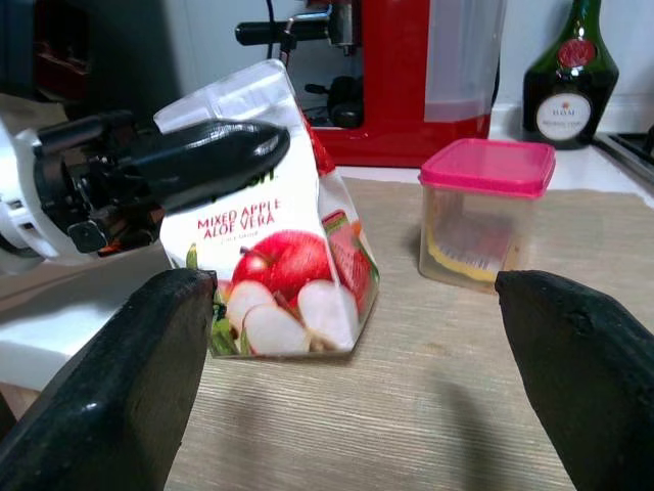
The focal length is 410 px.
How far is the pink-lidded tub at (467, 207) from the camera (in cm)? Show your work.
True size ≈ 5.7 cm
Opposite edges: (423, 197), (533, 222)
Size in the image = √((533 − 423)² + (222 − 197)²) = 113 px
Distance from the camera = focal length × true size / size in the image = 410 × 5.7 / 113 = 20.7 cm
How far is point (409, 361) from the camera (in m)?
0.17
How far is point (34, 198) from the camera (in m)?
0.17
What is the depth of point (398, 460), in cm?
14.1
